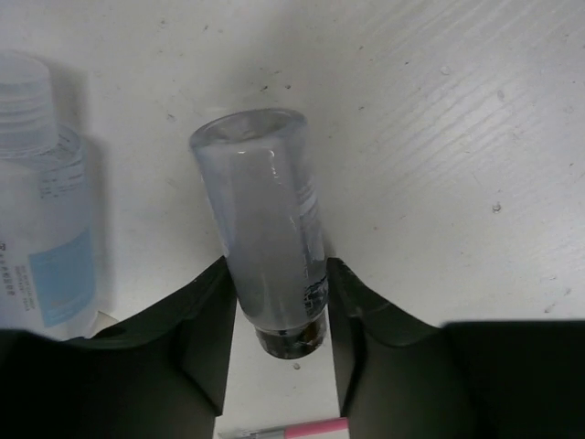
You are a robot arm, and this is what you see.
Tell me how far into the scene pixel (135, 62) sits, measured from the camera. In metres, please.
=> 0.112 metres
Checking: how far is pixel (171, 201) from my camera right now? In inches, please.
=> 5.5 inches
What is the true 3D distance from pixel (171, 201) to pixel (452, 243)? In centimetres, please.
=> 11.2 centimetres
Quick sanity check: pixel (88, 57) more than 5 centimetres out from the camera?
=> yes
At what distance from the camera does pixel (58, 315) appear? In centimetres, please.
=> 13.8 centimetres
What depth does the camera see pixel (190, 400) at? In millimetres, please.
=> 73 millimetres
